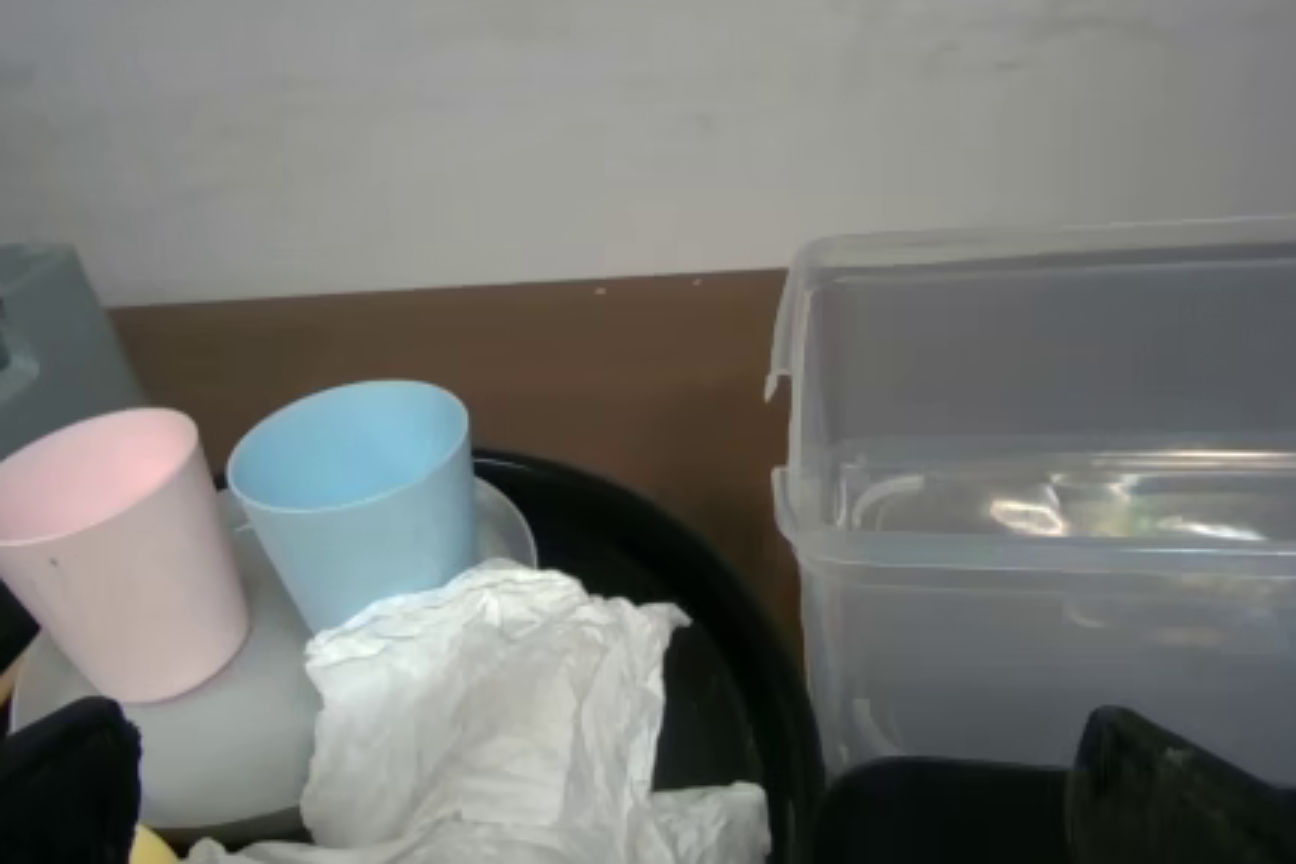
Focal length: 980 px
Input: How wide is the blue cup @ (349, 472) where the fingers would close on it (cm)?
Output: 7.1 cm
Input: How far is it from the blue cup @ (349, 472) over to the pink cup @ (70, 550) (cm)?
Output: 9.1 cm
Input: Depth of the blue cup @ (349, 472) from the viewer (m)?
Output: 0.345 m
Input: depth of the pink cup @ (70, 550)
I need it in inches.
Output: 11.5 in
